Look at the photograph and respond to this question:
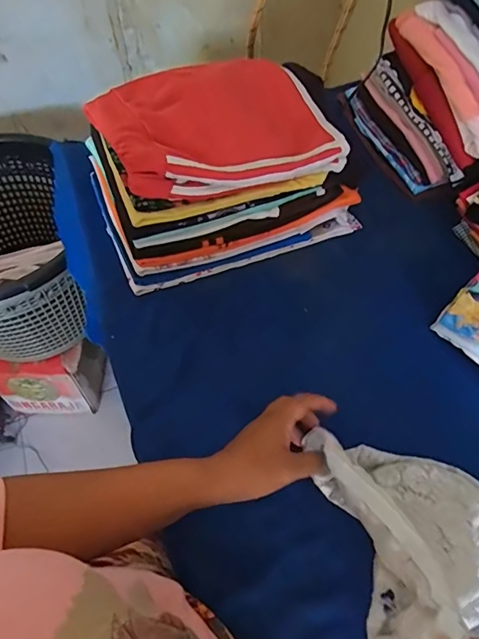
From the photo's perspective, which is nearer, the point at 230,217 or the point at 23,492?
the point at 23,492

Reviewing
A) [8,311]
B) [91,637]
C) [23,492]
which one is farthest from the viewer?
[8,311]

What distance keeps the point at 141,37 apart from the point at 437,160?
2.944ft

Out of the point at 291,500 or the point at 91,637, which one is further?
the point at 291,500

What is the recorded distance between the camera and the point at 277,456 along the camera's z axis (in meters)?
0.41

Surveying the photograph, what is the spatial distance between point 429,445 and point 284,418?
10.32 inches

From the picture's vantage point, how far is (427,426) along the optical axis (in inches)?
23.01

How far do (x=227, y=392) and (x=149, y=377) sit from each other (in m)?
0.10

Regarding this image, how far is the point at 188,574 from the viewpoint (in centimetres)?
42.2

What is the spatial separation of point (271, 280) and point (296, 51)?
0.94 meters

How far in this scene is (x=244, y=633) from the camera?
1.327 feet

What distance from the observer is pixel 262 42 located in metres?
1.15

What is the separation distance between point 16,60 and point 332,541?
1.30 m

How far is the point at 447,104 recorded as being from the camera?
63.4 centimetres

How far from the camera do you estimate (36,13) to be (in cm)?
105.1

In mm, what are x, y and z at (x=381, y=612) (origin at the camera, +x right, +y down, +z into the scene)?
(101, 208, 325)

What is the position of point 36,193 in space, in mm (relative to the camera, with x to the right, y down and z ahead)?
(-532, -330, 1196)

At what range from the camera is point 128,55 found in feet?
3.95

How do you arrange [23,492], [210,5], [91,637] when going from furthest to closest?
[210,5], [23,492], [91,637]

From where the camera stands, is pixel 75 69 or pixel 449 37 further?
pixel 75 69

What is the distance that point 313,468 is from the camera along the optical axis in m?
0.43

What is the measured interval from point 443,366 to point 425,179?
0.30 meters

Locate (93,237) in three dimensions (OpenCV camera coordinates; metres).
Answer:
(-0.206, -0.115, 0.645)
